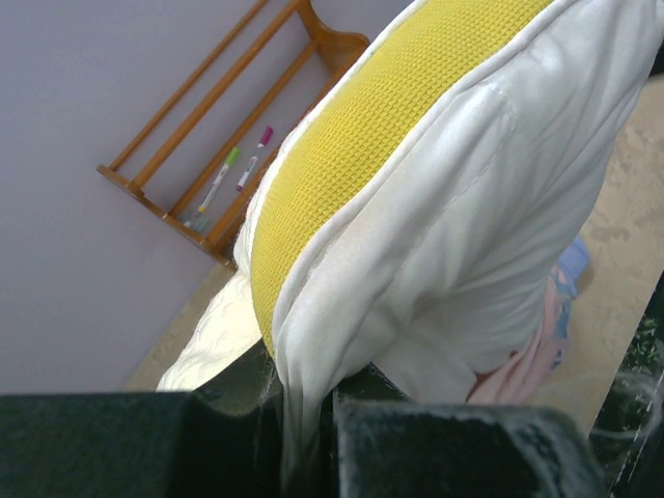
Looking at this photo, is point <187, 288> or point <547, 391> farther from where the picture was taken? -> point <187, 288>
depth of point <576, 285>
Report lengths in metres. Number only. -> 0.566
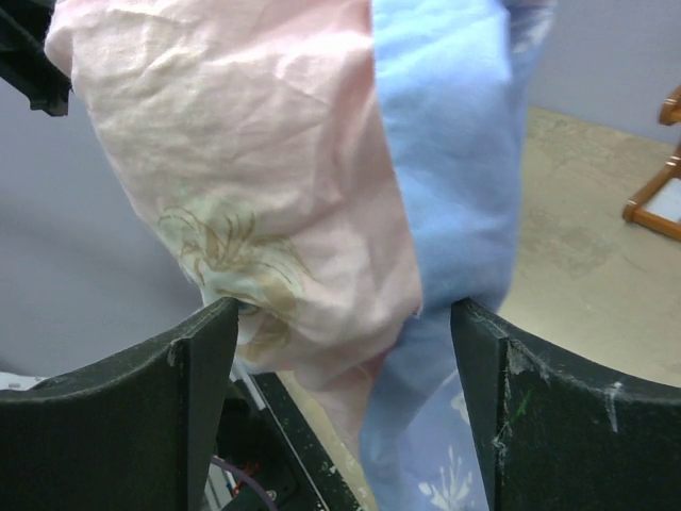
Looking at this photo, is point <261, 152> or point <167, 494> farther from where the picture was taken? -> point <261, 152>
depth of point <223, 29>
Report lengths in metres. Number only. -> 0.120
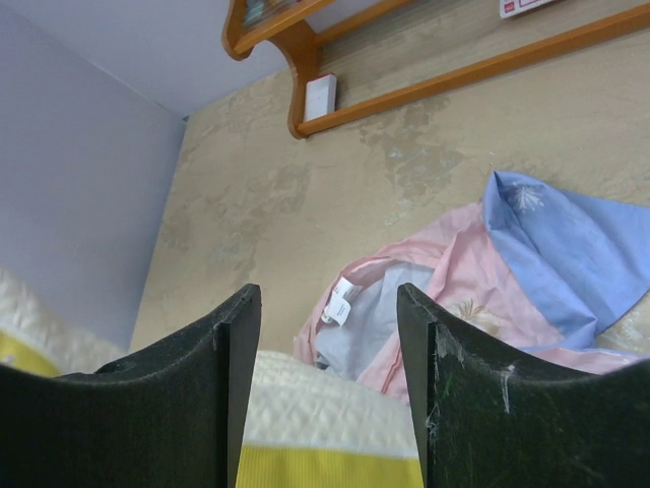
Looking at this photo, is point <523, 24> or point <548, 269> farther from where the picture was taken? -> point <523, 24>
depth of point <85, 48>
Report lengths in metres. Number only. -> 0.736
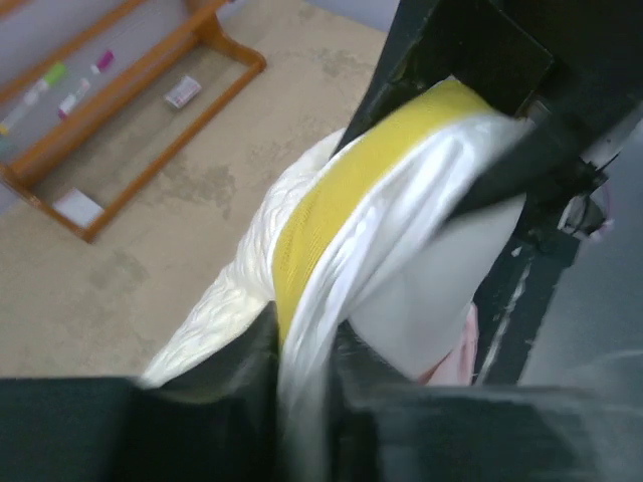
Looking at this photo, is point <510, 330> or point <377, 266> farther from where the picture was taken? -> point <510, 330>
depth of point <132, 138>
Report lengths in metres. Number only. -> 0.738
